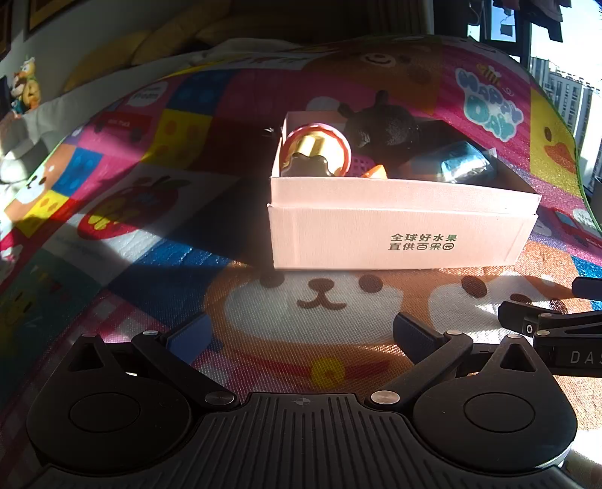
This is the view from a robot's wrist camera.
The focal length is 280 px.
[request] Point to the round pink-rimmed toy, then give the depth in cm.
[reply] (316, 149), 18.9 cm
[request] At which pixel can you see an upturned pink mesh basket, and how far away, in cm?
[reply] I can't spot any upturned pink mesh basket.
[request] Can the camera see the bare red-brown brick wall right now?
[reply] no
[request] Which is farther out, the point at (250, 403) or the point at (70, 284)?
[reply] the point at (70, 284)
